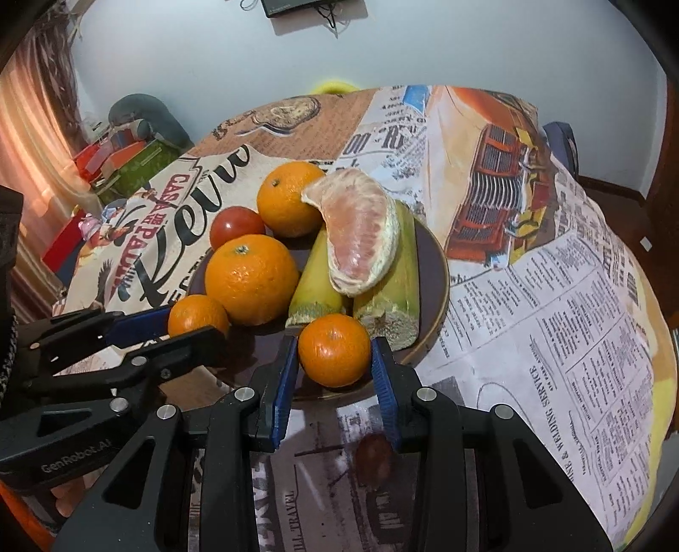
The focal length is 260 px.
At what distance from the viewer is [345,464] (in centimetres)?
11.4

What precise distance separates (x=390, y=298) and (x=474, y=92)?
1.476 feet

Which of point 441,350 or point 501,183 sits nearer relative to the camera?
point 441,350

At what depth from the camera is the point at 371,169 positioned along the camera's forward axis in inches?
11.00

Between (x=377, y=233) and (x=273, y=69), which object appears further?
(x=273, y=69)

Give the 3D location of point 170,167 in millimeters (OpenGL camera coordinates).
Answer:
(-290, 206, -376)

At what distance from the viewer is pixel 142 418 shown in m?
0.06

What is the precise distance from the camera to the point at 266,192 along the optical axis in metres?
0.20

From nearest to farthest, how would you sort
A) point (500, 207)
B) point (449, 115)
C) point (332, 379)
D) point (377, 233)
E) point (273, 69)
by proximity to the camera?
point (332, 379)
point (377, 233)
point (500, 207)
point (449, 115)
point (273, 69)

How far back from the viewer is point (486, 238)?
0.605 feet

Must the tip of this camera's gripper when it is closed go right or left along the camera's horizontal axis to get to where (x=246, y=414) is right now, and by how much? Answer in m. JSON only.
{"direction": "left", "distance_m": 0.027}

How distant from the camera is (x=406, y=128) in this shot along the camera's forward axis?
0.31 meters

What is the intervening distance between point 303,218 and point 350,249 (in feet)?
0.26

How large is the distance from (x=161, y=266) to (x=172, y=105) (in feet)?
4.78

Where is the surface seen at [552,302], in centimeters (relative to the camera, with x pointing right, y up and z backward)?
(15.3, -1.5, -13.3)

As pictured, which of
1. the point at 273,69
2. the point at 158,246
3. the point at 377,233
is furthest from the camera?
the point at 273,69

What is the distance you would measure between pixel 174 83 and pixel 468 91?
146.6cm

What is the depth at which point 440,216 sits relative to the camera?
0.699 feet

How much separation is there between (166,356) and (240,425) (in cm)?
5.7

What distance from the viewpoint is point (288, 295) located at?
0.16 m

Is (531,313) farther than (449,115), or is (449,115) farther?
(449,115)

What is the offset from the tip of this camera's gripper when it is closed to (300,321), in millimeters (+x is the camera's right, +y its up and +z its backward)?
(-17, 15, -7)

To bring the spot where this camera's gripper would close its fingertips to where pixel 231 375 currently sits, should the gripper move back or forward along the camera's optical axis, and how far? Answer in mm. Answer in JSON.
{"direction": "forward", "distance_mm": 22}

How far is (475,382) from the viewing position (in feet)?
0.41

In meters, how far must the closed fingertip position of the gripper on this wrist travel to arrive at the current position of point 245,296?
0.06

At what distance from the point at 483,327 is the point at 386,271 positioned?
0.08 metres

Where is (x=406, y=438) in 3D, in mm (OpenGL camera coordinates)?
(22, -45, -64)
